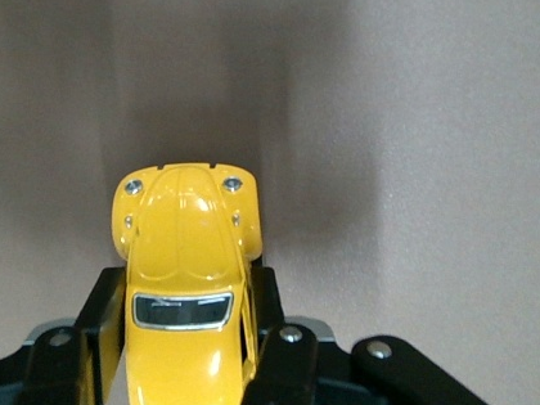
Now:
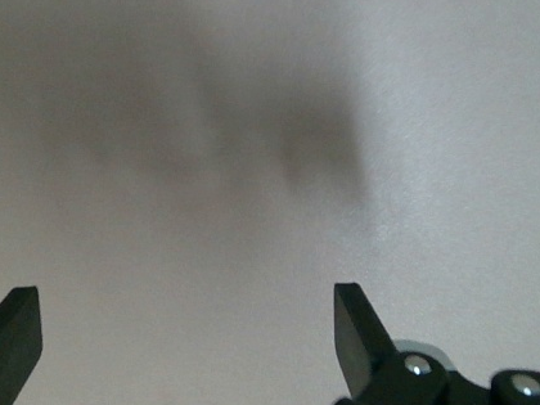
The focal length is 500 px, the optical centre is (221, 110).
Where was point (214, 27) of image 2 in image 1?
[349, 5]
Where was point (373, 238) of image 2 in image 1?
[514, 362]
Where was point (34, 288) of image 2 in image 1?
on the gripper
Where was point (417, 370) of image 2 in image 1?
on the gripper
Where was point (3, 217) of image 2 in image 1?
out of view
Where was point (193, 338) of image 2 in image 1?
out of view
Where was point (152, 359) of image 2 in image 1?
out of view
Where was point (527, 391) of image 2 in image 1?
on the gripper
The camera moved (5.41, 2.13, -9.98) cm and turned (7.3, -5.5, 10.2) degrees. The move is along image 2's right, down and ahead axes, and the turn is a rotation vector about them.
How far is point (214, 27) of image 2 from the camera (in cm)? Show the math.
Same point in image 1: (349, 5)
Lens distortion: small
Without the rotation = (349, 5) rotated by (-7.3, 5.5, -10.2) degrees = (383, 43)
Shift in x = 383 - 214 = 169 px
Pixels from centre = 383 - 221 = 162 px
Depth = (focal length * move right - pixels from centre * move ahead) / shift = (500 * 5.41 - 162 * (-9.98)) / 169 = (2705 - (-1616.76)) / 169 = 4321.76 / 169 = 25.6 cm
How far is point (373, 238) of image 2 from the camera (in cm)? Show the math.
Same point in image 1: (514, 362)
Lens distortion: small
Without the rotation = (514, 362) rotated by (-7.3, 5.5, -10.2) degrees = (661, 399)
Shift in x = 661 - 373 = 288 px
Pixels from centre = 661 - 221 = 440 px
Depth = (focal length * move right - pixels from centre * move ahead) / shift = (500 * 5.41 - 440 * (-9.98)) / 288 = (2705 - (-4391.2)) / 288 = 7096.2 / 288 = 24.6 cm
